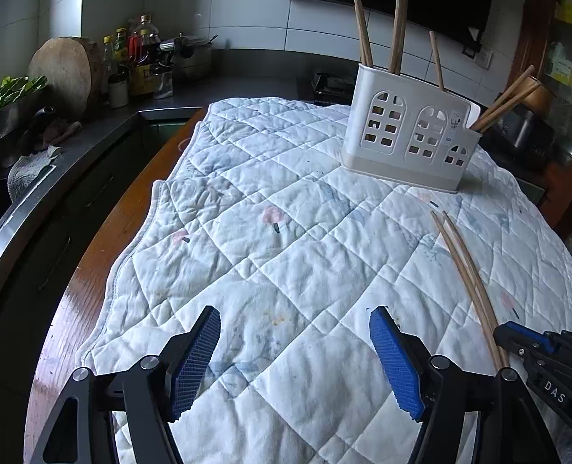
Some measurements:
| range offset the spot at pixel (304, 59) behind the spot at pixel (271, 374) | 77.2 centimeters |
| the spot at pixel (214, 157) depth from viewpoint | 34.2 centimeters |
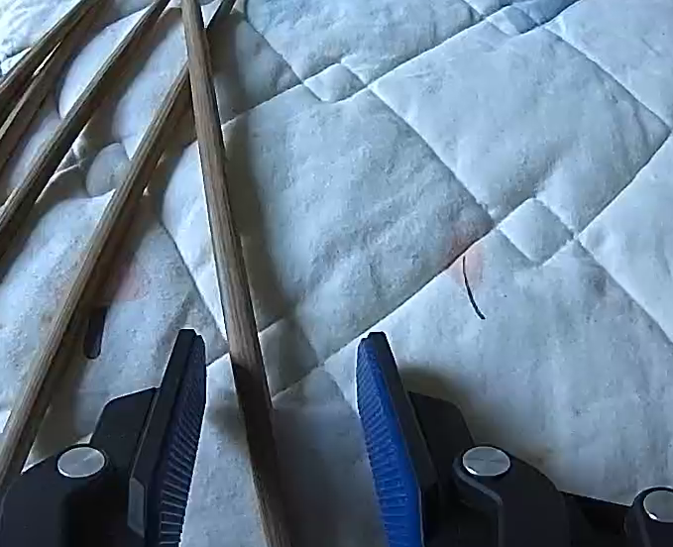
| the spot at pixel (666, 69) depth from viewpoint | 19.1 centimeters |
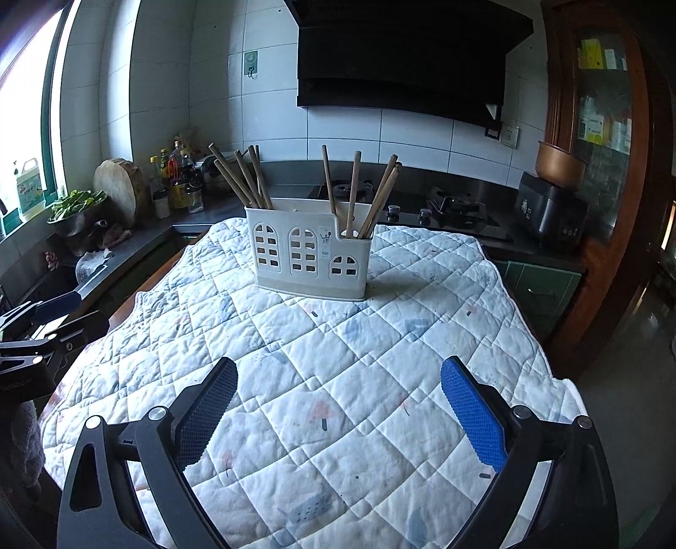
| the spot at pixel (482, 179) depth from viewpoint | 104.3 centimeters |
